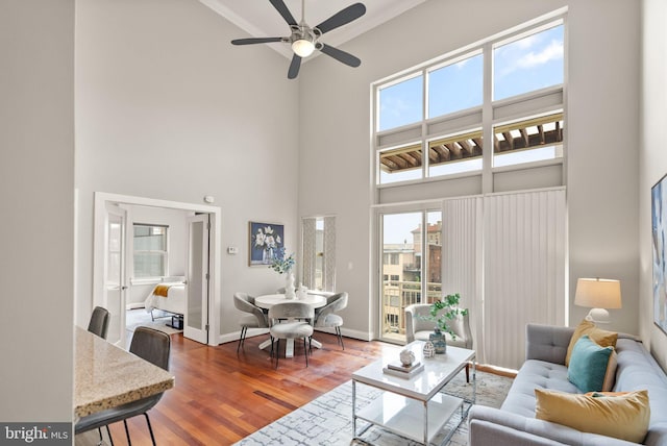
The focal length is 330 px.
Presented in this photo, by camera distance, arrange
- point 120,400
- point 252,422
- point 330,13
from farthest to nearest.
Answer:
point 330,13 > point 252,422 > point 120,400

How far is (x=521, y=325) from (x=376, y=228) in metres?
2.47

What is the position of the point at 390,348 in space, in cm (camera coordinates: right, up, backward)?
(86, -191, -502)

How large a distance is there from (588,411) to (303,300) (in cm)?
375

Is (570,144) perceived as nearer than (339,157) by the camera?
Yes

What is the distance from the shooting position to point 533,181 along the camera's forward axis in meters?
4.16

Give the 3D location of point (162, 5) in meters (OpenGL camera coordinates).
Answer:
(-2.40, 3.05, -4.63)

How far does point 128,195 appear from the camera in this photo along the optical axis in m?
4.22

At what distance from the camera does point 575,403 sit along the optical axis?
154 centimetres

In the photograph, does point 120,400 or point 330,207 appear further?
point 330,207

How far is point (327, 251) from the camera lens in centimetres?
606

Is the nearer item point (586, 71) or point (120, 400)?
point (120, 400)

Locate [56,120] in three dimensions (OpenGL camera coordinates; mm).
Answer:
(-616, 229, -736)

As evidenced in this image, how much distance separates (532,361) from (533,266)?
1326 mm

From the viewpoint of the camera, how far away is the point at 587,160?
3.69m

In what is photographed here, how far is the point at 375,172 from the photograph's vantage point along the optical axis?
18.4 ft

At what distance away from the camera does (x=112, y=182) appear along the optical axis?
161 inches

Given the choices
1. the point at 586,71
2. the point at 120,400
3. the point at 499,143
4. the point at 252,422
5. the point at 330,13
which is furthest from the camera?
the point at 330,13

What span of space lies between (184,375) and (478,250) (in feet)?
13.1

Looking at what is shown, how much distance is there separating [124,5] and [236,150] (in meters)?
2.29

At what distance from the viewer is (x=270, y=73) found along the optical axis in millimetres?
6105

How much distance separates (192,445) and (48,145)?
2.62 meters

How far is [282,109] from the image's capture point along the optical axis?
634cm
